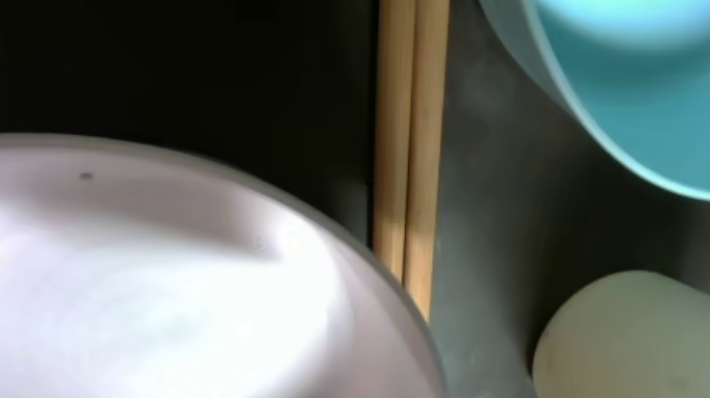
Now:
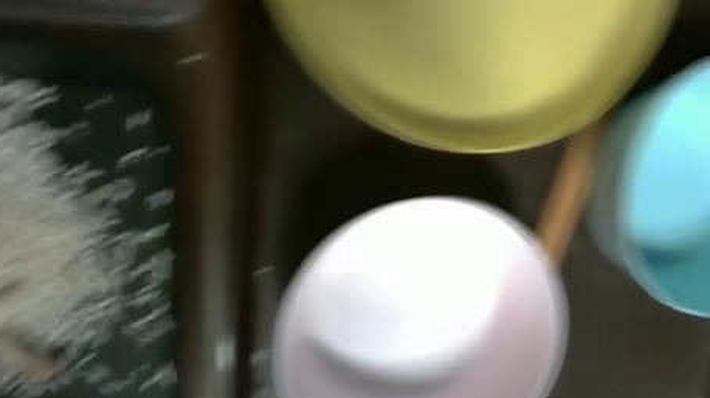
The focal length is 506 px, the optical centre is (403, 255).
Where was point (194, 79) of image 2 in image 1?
out of view
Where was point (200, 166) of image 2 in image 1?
out of view
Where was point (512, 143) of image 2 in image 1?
out of view
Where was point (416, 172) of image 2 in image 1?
[6, 53]
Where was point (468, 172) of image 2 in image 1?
[145, 7]
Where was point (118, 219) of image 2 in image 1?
out of view
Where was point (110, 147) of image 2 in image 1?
out of view
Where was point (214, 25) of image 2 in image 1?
out of view
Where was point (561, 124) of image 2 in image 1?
out of view
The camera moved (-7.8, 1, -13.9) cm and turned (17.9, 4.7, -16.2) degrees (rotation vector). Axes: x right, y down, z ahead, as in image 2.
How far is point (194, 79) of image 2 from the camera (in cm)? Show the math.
Match in image 1: out of view, so can't triangulate
Depth by eye ≈ 20.4 cm
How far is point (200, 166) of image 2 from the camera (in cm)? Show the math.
Match in image 1: out of view, so can't triangulate
Depth by eye ≈ 21.1 cm
